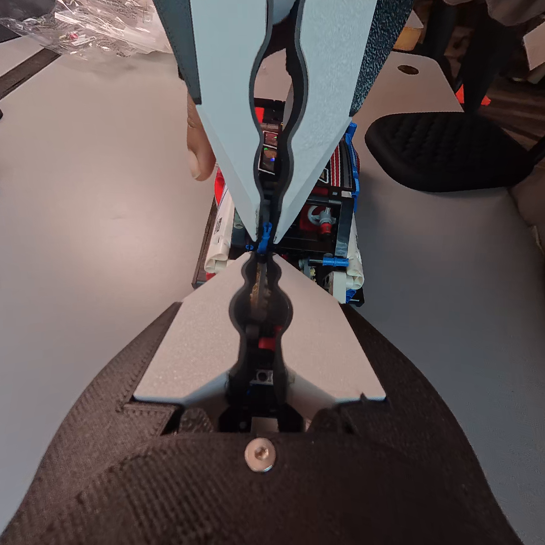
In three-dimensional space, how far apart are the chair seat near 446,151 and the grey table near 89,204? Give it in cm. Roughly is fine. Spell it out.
Thirty-seven centimetres
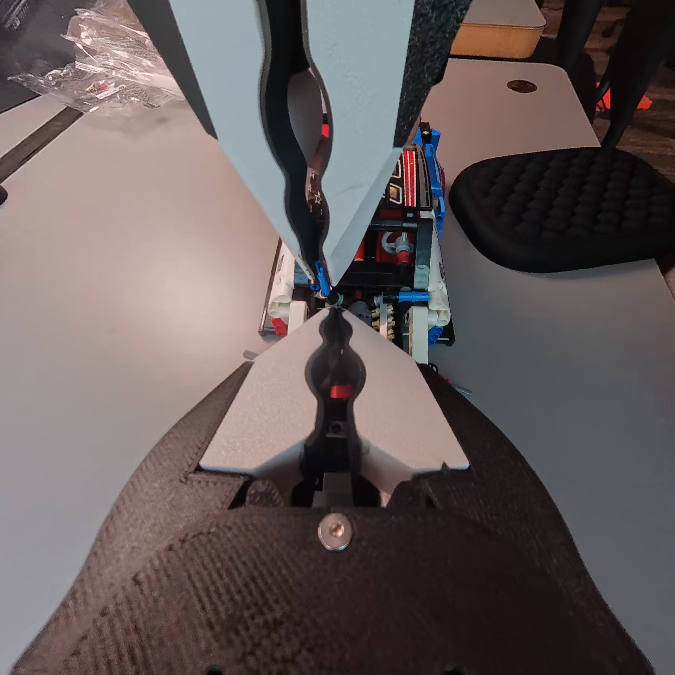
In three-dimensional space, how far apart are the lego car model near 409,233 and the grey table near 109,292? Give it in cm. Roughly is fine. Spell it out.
Twenty-two centimetres
